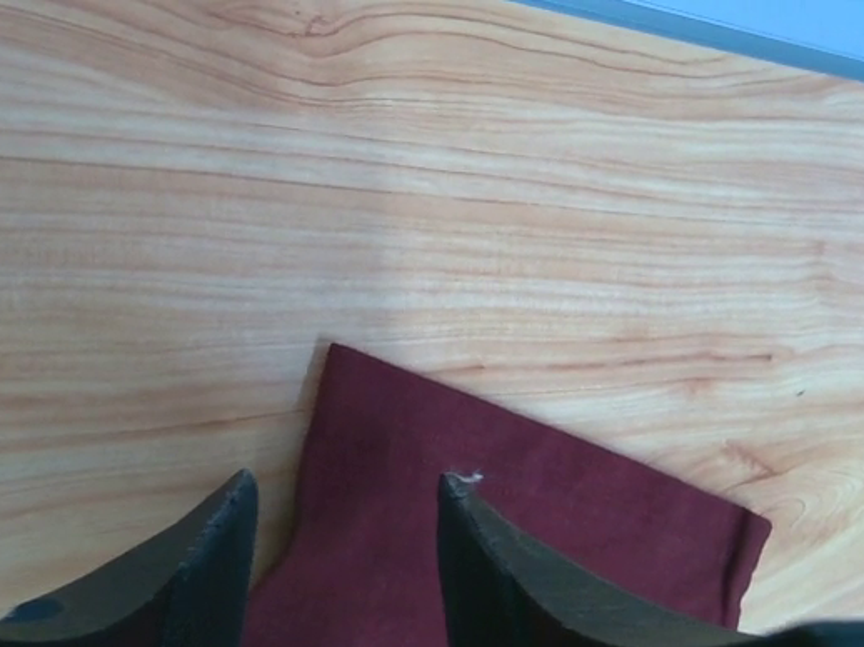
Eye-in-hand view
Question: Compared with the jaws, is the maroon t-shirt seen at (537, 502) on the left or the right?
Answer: Right

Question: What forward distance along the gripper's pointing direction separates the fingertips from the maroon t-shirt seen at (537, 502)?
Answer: Approximately 21mm

